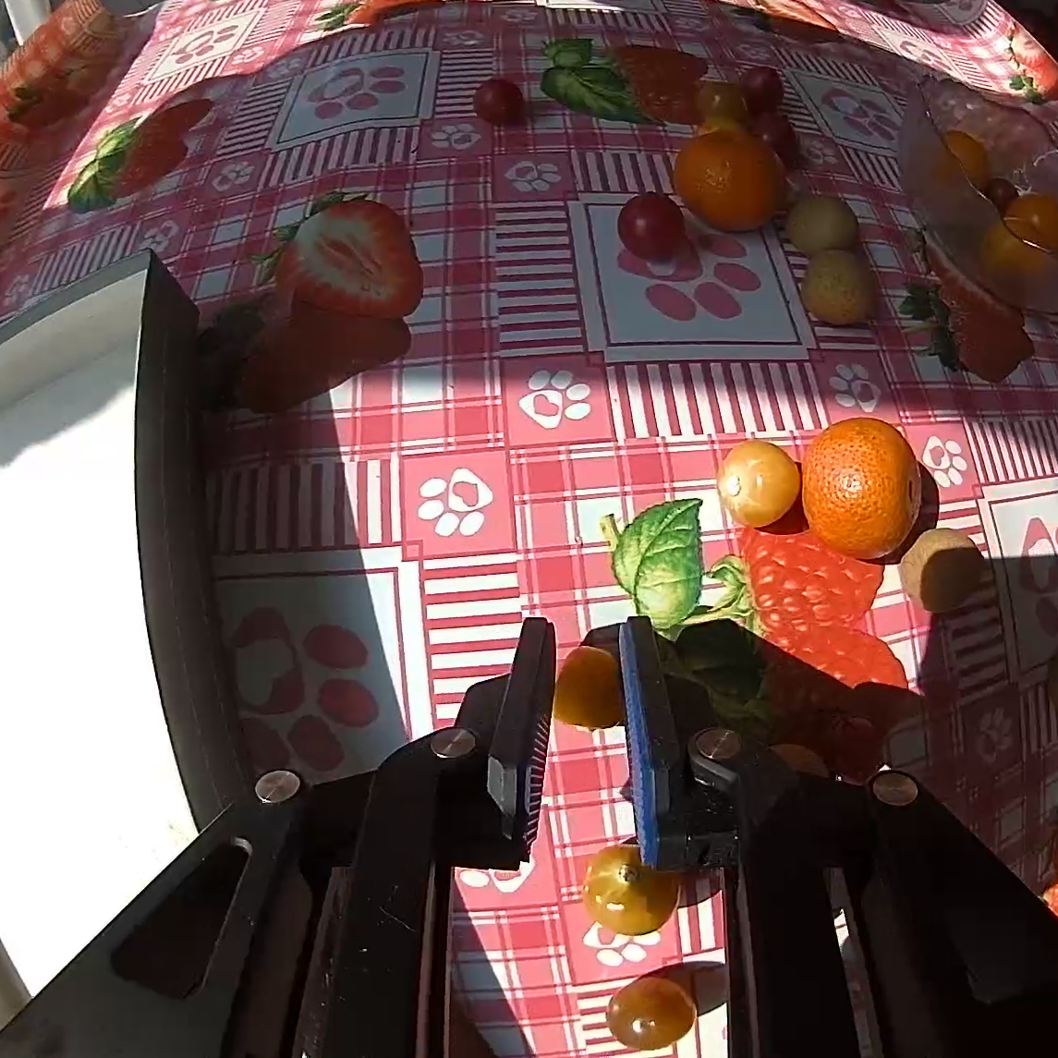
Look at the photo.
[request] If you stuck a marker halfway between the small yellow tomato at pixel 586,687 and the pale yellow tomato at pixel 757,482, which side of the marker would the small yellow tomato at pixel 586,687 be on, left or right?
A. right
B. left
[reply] B. left
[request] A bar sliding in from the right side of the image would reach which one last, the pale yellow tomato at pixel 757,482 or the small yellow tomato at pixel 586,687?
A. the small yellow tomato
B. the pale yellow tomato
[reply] A. the small yellow tomato
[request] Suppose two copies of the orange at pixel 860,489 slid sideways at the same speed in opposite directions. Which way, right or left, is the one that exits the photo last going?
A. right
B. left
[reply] B. left
